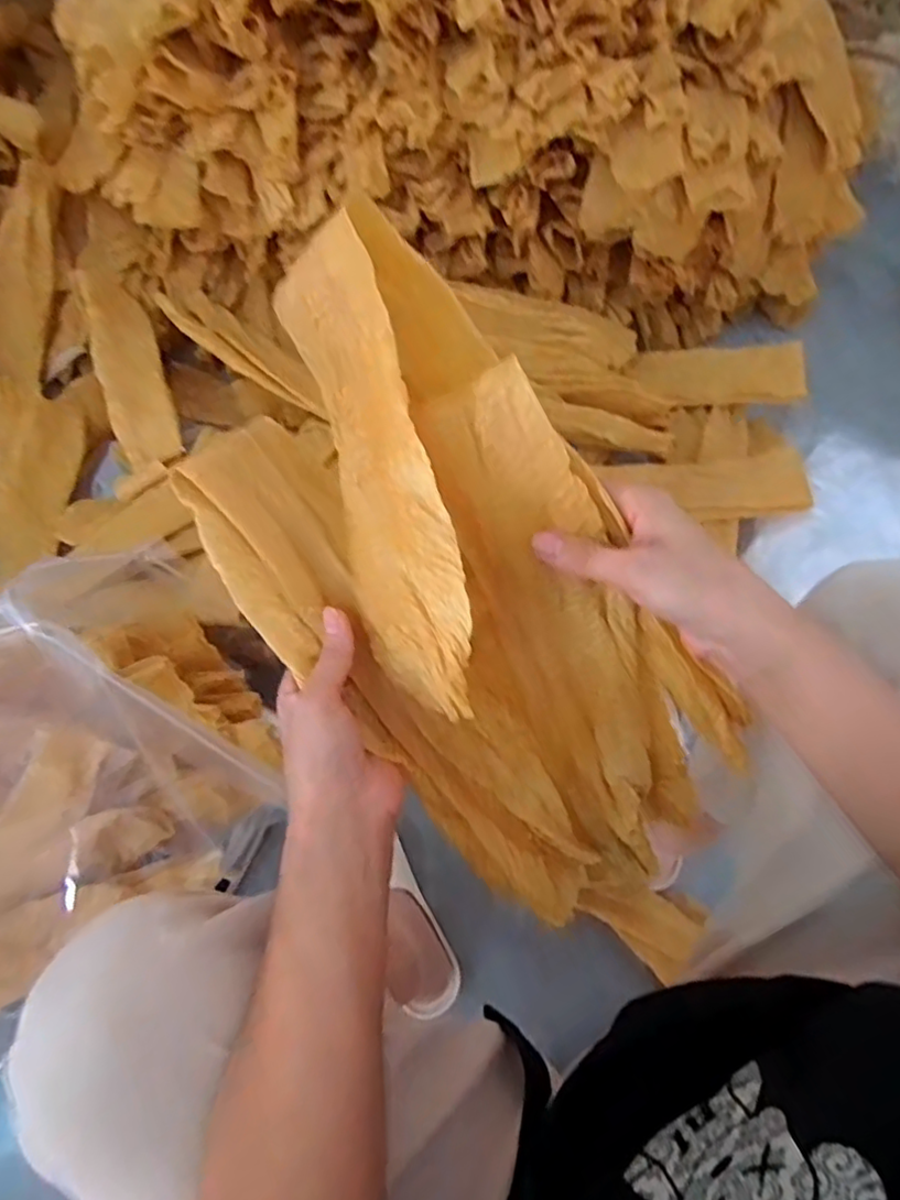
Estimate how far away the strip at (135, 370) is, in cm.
85.8
